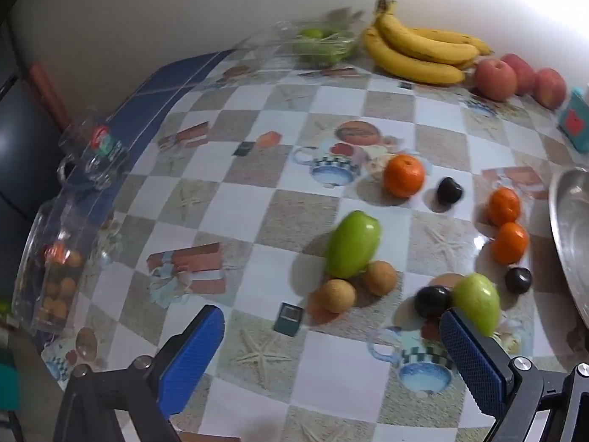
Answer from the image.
teleop here, will the green fruit at column 354, row 241 fit between the pads at 8 cm open? (Y/N)
Y.

Please work out how wide the small brown round fruit at column 380, row 279 is.
2.4 cm.

What's the overall length of the green fruit at column 354, row 241?
5.2 cm.

how far apart the small brown round fruit at column 380, row 279 and the green fruit at column 354, row 241
3.3 cm.

